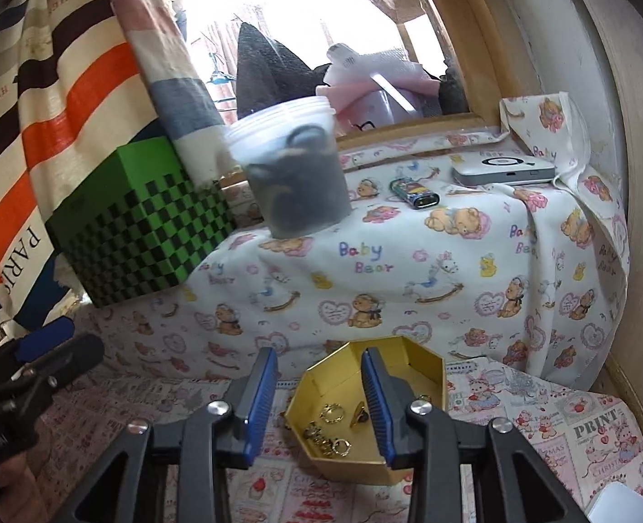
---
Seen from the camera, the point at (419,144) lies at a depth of 263mm.
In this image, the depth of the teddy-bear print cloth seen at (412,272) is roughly 195mm.
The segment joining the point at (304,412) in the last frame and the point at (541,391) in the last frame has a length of 219mm.
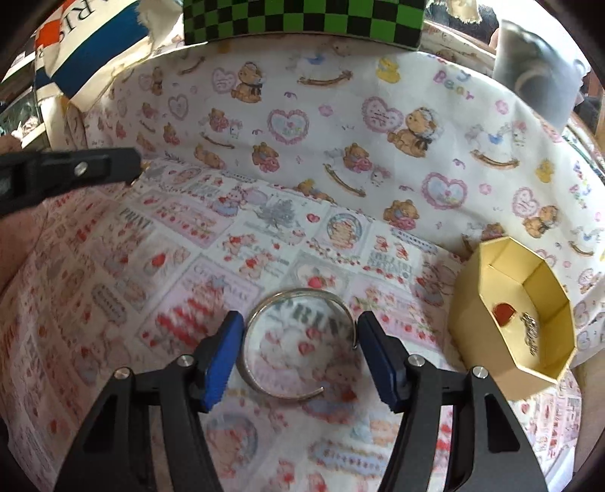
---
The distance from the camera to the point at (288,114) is 157mm.
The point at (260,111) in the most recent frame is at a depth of 162mm.
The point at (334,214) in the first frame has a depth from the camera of 223mm.
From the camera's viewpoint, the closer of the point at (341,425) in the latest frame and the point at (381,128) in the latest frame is the point at (341,425) in the latest frame.
